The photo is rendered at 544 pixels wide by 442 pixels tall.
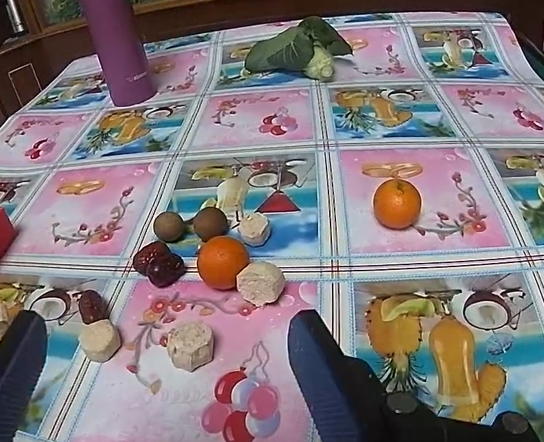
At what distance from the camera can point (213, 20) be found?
1282mm

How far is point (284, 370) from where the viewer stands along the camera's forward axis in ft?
0.734

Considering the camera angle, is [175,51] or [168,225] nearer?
[168,225]

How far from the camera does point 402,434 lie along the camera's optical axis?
2.85 inches

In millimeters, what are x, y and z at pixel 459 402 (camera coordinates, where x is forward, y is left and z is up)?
(195, -104, -93)

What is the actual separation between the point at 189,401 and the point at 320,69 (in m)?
0.416

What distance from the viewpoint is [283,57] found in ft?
1.731

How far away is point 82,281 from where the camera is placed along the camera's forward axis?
28.6 centimetres

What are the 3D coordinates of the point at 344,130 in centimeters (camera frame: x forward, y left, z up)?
(41.4, -7.5, 8.8)

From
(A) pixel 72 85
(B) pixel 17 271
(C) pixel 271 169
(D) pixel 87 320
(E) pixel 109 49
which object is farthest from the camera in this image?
(A) pixel 72 85

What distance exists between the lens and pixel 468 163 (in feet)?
1.164

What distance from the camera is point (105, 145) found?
44.9 cm

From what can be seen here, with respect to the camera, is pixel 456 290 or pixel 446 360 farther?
pixel 456 290

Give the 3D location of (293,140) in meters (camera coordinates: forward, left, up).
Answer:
(0.409, -0.022, 0.078)

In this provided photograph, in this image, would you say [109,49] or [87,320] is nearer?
[87,320]

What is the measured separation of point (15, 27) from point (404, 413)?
6.151ft

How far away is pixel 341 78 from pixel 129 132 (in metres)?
0.274

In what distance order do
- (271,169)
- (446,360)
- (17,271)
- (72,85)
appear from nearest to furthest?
(446,360) < (17,271) < (271,169) < (72,85)

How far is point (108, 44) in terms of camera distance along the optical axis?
477mm

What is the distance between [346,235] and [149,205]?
0.547 feet

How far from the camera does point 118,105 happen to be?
53.5cm

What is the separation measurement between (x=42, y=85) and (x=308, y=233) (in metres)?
1.536

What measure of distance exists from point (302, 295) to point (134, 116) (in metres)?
0.355
